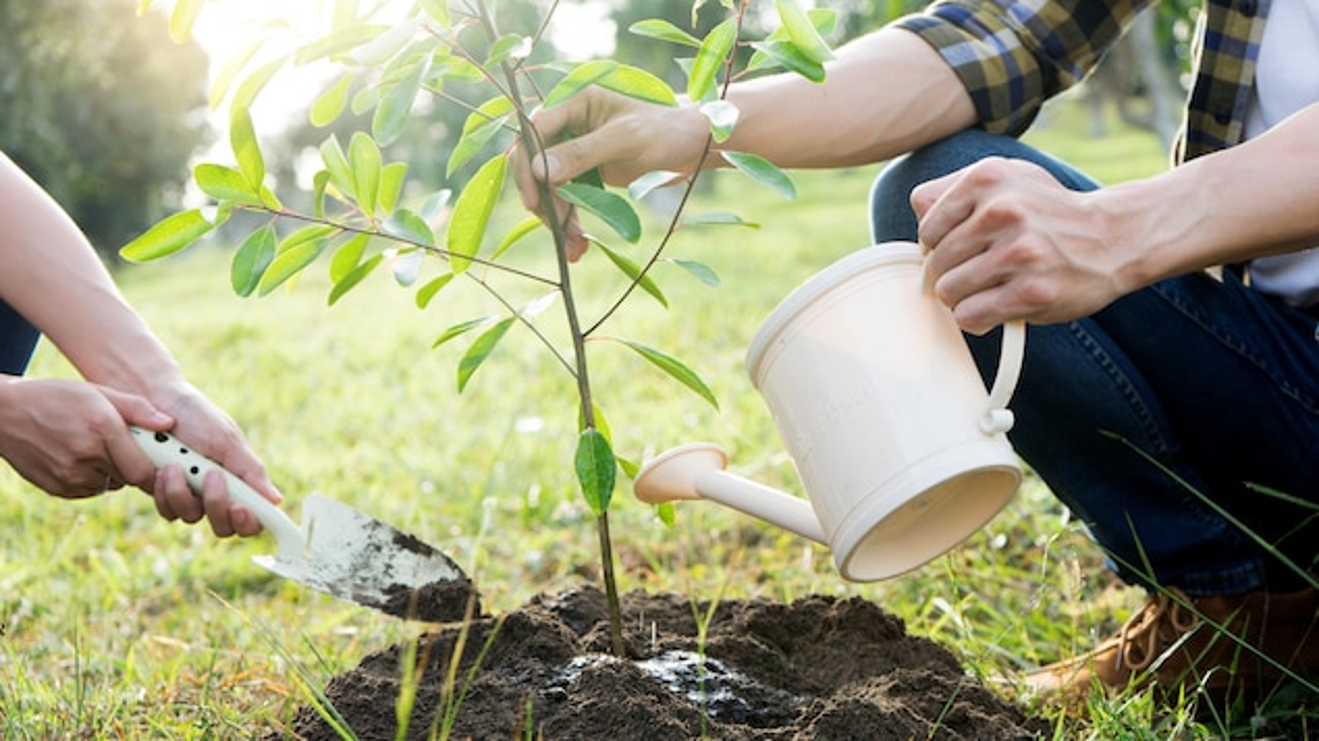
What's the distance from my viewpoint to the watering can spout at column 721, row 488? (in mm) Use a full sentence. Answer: The depth of the watering can spout at column 721, row 488 is 1222 mm.
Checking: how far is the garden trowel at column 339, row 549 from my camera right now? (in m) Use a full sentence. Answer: The distance from the camera to the garden trowel at column 339, row 549 is 1.290 m.
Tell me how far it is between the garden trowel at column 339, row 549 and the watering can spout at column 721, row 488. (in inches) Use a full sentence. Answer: The vector from the garden trowel at column 339, row 549 to the watering can spout at column 721, row 488 has a length of 10.0 in.
